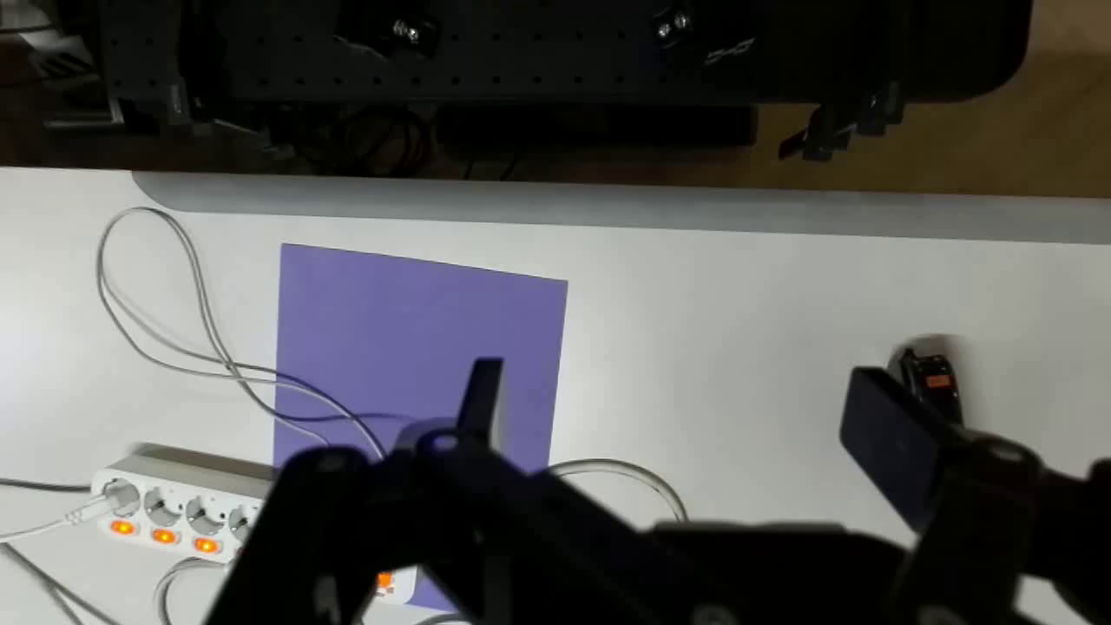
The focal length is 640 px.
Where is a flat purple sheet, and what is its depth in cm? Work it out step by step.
Location: (417, 322)
Endpoints: (277, 341), (558, 373)
Span in pixels = √((558 - 277)² + (373 - 341)²) = 283 px
Physical span ≈ 26.0 cm
Distance from the camera = focal length × physical span / span in pixels = 640 × 26.0 / 283 = 58.8 cm
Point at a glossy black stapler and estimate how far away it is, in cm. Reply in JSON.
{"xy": [937, 381], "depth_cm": 48.4}
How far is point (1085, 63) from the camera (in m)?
1.179
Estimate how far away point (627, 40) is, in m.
0.467
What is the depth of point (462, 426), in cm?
12.5
